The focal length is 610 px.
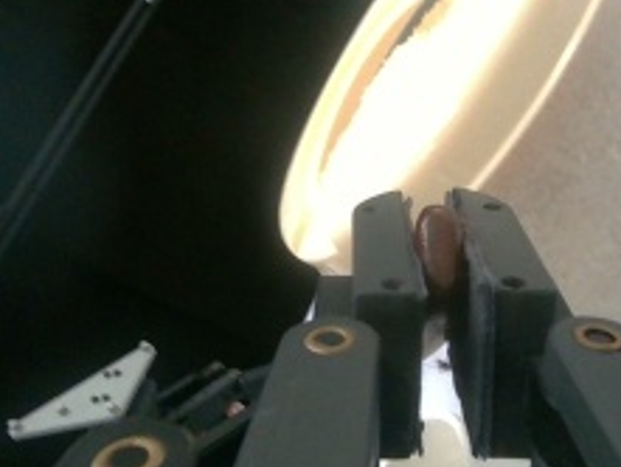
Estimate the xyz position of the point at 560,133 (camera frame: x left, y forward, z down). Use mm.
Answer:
(-77, 181, -31)

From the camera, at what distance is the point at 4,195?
45.04 inches

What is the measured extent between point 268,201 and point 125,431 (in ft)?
4.229

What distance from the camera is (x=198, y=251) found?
1283mm

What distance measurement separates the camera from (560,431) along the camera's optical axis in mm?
71

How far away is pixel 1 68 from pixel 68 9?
170 millimetres

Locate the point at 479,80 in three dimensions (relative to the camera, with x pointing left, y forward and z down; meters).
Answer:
(-0.048, 0.169, -0.044)

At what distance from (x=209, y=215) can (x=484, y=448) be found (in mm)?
1236

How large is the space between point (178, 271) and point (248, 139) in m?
0.316

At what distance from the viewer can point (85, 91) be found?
120.4 centimetres

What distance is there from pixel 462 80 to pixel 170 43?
1.201m

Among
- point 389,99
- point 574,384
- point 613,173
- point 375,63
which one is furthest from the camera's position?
point 375,63

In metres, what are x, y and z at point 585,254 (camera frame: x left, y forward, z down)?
(-0.096, 0.205, 0.007)

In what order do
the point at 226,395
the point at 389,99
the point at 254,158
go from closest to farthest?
the point at 389,99 → the point at 226,395 → the point at 254,158

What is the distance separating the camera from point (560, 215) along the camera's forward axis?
196 mm

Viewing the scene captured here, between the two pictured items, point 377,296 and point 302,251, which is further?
point 302,251

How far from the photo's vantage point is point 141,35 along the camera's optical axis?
4.106 ft

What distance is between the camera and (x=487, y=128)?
172mm

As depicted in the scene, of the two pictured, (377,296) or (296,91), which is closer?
(377,296)

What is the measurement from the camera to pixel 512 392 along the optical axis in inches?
3.08

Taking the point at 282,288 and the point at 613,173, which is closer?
the point at 613,173

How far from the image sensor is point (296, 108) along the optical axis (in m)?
1.381
